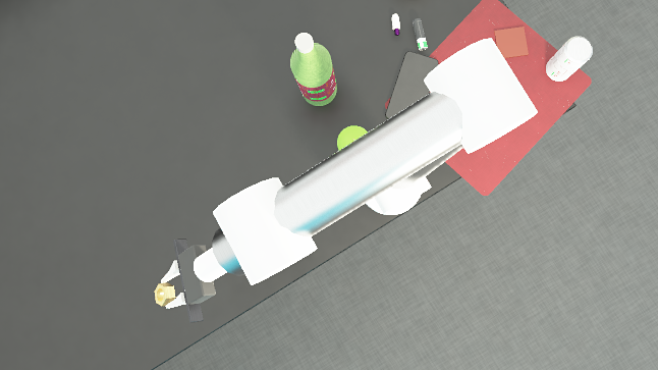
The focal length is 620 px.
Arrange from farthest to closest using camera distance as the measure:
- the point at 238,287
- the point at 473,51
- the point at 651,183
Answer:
the point at 651,183 > the point at 238,287 > the point at 473,51

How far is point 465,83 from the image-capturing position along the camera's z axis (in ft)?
2.437

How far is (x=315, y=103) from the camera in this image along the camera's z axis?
1.291 metres

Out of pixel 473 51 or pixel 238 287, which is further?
pixel 238 287

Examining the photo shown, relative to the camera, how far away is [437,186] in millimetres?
1277

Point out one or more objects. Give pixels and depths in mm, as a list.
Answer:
- bottle (313, 70): 1101 mm
- battery (420, 34): 1295 mm
- can (569, 58): 1154 mm
- tile (511, 42): 1294 mm

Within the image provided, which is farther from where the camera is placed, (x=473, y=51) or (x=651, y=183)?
(x=651, y=183)

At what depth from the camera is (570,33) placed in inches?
80.74

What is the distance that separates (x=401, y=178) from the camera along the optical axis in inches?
31.34

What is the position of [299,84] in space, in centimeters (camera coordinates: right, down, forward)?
(-5.5, -19.2, 117.2)

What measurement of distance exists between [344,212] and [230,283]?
0.558m

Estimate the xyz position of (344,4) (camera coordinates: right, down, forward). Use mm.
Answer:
(34, -391, 1333)

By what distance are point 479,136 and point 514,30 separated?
25.50 inches

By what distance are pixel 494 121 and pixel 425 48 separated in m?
0.607

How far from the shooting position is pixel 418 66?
129.8 cm

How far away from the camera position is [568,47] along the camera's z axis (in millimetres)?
1154

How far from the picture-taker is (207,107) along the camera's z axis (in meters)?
1.329

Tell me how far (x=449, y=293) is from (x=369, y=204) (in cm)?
85.7
